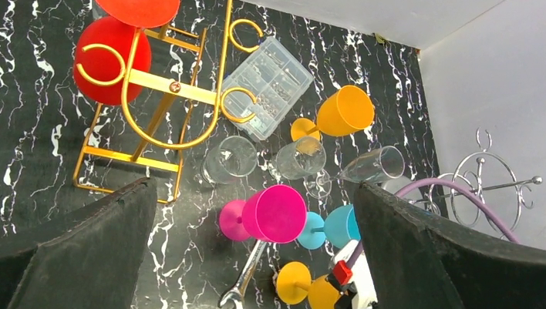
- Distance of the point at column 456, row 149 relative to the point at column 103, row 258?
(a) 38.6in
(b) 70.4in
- a
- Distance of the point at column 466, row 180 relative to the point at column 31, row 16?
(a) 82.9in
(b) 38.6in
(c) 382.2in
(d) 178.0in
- b
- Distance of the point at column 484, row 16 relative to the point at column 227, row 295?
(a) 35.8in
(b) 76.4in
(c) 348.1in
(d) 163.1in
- a
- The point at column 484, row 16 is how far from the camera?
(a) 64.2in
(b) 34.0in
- b
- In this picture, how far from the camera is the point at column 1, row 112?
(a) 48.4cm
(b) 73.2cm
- a
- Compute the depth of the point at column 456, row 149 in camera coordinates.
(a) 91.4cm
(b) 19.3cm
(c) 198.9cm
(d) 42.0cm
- a
